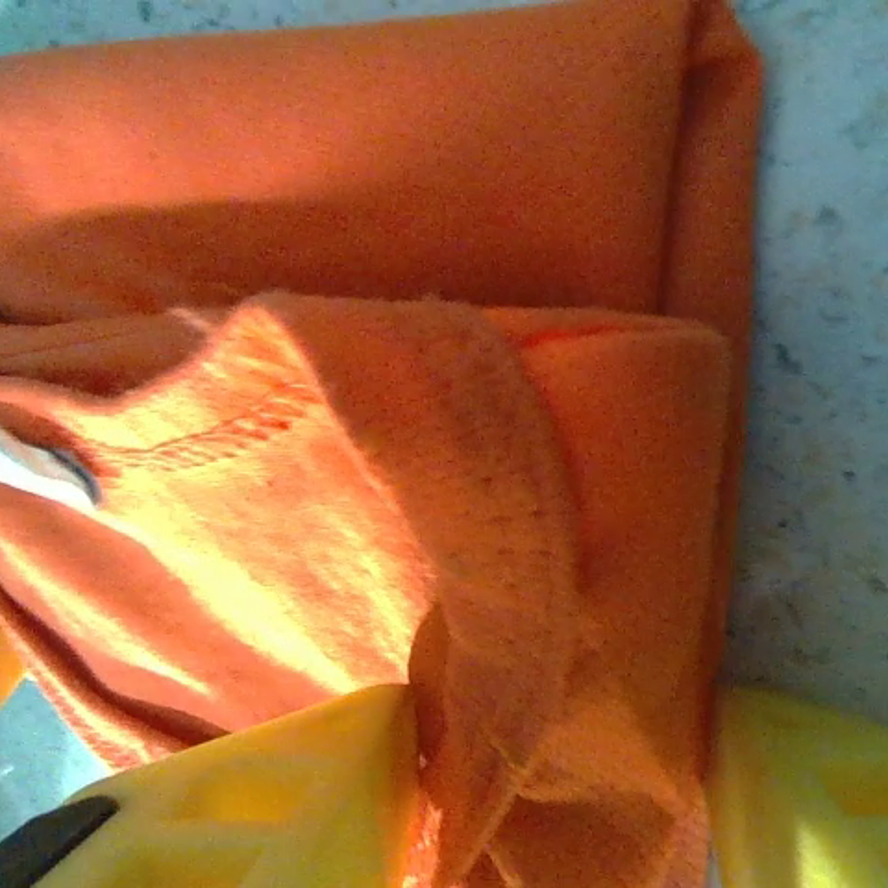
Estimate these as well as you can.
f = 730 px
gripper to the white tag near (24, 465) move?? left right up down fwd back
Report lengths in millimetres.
left by 74 millimetres; up by 26 millimetres; forward by 21 millimetres

